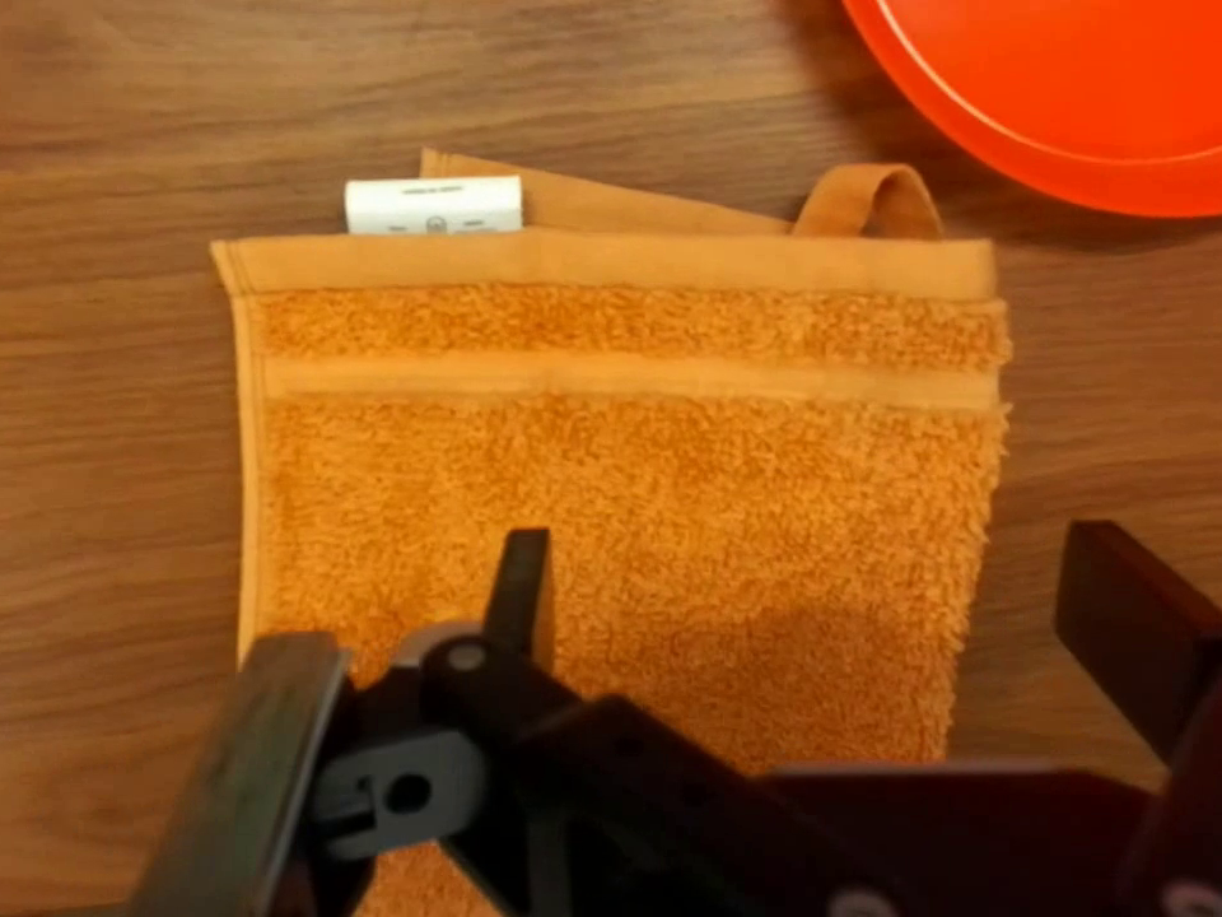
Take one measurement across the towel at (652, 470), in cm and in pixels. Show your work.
Physical span: about 19.4 cm
Endpoints: (244, 477), (998, 465)
Apparent span = sqrt((998 - 244)^2 + (477 - 465)^2) = 754 px
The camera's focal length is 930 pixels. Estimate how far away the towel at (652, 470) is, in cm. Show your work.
Distance = focal length * physical span / apparent span = 930 * 19.4 / 754 = 23.9 cm
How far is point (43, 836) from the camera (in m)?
0.263
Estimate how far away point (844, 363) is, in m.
0.237
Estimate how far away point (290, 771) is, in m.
0.091
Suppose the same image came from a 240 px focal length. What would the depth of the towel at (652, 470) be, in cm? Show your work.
Distance = focal length * physical span / apparent span = 240 * 19.4 / 754 = 6.2 cm
